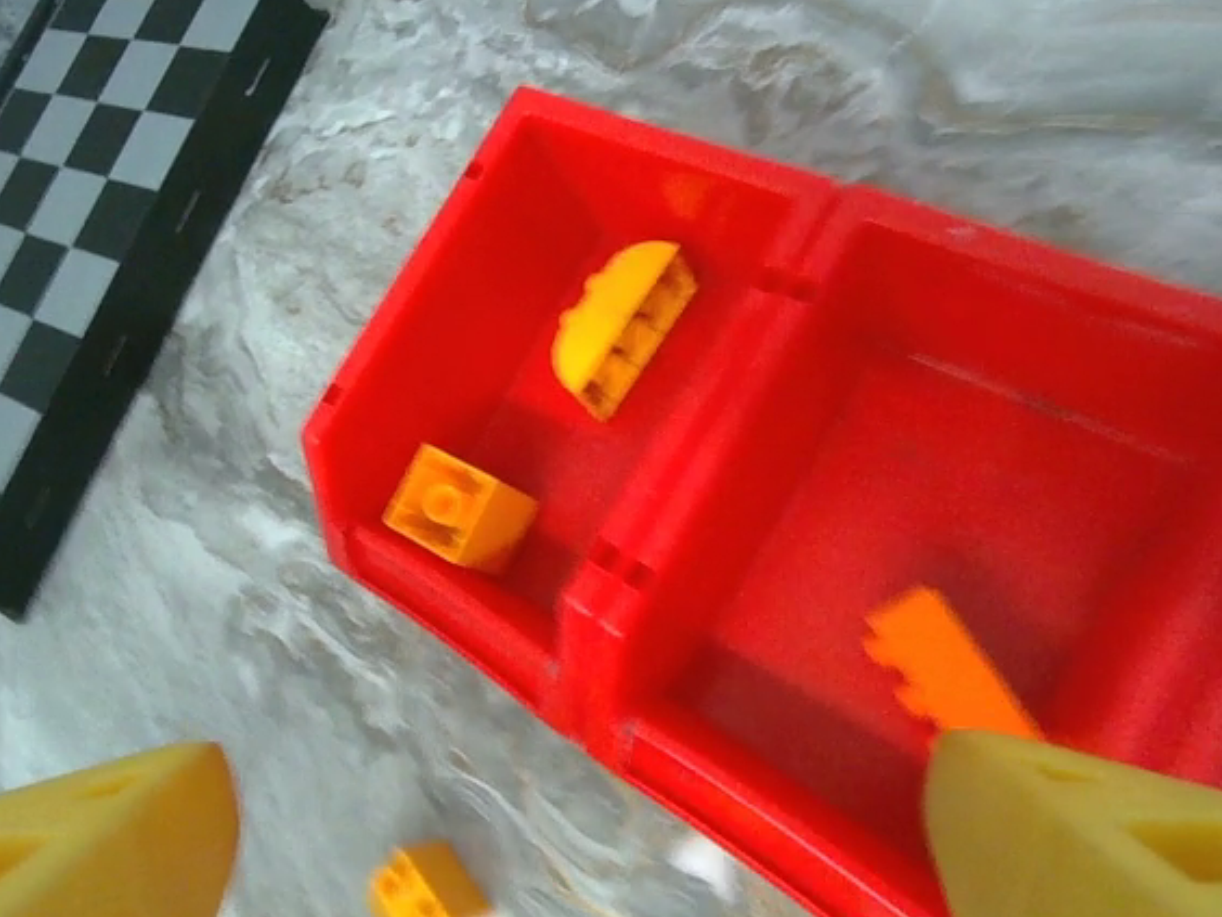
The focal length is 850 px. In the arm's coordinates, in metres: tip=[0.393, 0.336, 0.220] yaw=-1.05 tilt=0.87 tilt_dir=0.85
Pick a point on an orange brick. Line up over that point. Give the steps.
Orange brick: at (939, 664)
Spot straight below the gripper: (805, 779)
Offset right in the image ≈ 0.042 m
Offset up in the image ≈ 0.028 m
Image right, in the arm's axes = (cos(yaw), sin(yaw)) = (cos(-1.05), sin(-1.05)) = (0.498, -0.867)
Image up, in the arm's axes = (-sin(yaw), cos(yaw)) = (0.867, 0.498)
Move = offset right × image right + offset up × image up = 0.042 × (0.498, -0.867) + 0.028 × (0.867, 0.498) = (0.045, -0.022) m
New position = tip + move = (0.393, 0.336) + (0.045, -0.022) = (0.438, 0.314) m
Distance to move = √(0.045² + (-0.022)²) = 0.050 m
Lined up already (within 0.02 m)? 0.050 ≥ 0.02, so no
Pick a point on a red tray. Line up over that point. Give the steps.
Red tray: at (445, 590)
Spot straight below the gripper: (805, 779)
Offset right in the image ≈ -0.104 m
Offset up in the image ≈ 0.061 m
Image right, in the arm's axes = (cos(yaw), sin(yaw)) = (cos(-1.05), sin(-1.05)) = (0.498, -0.867)
Image up, in the arm's axes = (-sin(yaw), cos(yaw)) = (0.867, 0.498)
Move = offset right × image right + offset up × image up = -0.104 × (0.498, -0.867) + 0.061 × (0.867, 0.498) = (0.001, 0.121) m
New position = tip + move = (0.393, 0.336) + (0.001, 0.121) = (0.394, 0.457) m
Distance to move = √(0.001² + 0.121²) = 0.121 m
Lined up already (within 0.02 m)? 0.121 ≥ 0.02, so no
